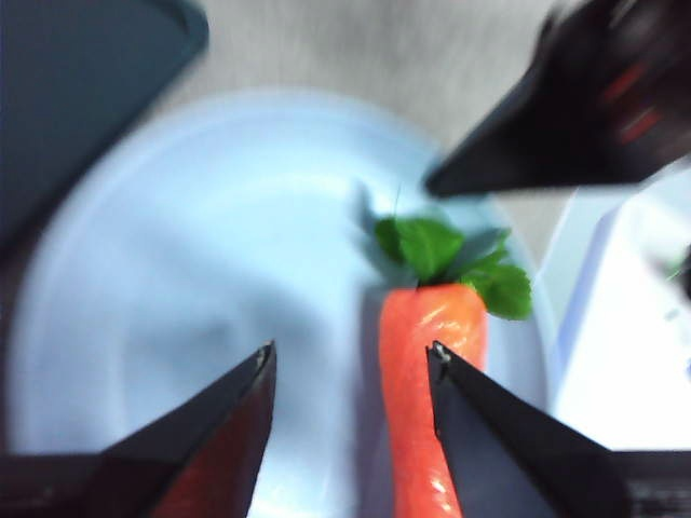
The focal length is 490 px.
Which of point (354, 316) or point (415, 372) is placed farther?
point (354, 316)

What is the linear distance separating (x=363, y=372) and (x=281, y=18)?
0.754 feet

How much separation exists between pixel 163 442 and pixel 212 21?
283mm

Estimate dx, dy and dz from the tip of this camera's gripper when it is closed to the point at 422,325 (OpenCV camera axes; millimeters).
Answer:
(29, 0, 70)

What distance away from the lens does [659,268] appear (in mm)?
335

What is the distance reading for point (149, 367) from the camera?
198mm

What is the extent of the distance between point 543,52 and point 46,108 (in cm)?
22.8

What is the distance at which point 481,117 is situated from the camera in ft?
1.122

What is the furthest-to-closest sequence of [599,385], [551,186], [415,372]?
[599,385] → [415,372] → [551,186]

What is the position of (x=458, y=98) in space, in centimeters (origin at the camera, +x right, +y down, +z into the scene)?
(7.3, -11.2, 34.1)

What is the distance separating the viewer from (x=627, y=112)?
15.9 cm

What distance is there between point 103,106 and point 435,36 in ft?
0.753

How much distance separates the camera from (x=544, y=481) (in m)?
0.071

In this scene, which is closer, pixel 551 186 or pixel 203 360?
pixel 551 186

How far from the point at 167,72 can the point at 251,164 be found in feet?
0.276

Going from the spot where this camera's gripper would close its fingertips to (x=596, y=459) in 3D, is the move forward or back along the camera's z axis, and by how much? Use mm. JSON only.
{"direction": "back", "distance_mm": 73}

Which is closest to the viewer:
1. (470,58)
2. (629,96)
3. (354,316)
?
(629,96)

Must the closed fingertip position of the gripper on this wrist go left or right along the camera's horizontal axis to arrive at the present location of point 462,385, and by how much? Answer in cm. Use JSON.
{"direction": "right", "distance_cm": 2.3}

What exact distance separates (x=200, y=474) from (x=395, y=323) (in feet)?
0.437

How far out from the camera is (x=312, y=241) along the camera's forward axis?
0.242m

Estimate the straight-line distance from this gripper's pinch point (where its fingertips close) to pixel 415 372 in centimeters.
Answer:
7.3

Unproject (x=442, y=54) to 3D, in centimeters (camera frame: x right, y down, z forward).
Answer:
(6.3, -14.7, 35.1)

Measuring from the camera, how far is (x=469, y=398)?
0.099m

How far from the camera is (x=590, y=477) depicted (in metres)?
0.060

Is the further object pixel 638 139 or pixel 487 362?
pixel 487 362

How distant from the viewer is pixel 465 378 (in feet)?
0.351

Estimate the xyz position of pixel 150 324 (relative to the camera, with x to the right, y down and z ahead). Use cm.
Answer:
(-8.4, 2.7, 20.3)
